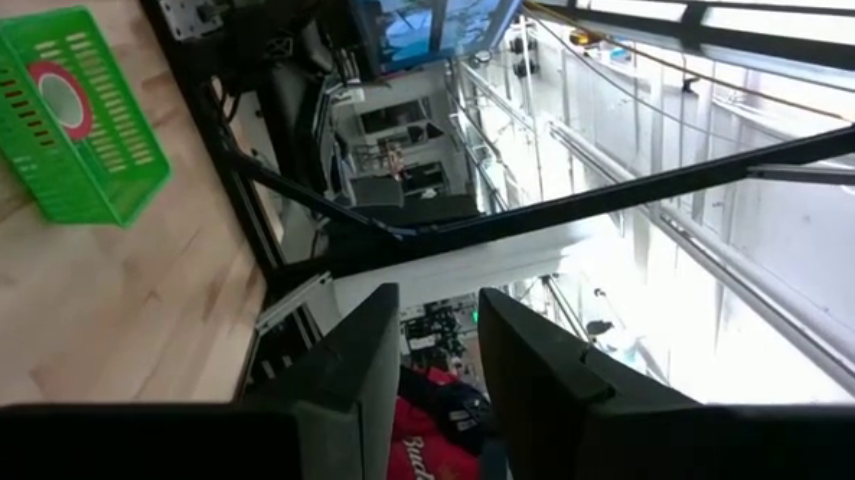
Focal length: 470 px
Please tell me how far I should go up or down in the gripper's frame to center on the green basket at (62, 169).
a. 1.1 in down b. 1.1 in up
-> a.
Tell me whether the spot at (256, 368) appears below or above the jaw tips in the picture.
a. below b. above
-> a.
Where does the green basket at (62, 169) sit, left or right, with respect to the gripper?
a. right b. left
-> b.
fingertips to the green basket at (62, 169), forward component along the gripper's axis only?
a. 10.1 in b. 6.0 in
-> a.
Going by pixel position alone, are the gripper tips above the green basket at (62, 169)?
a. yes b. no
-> b.
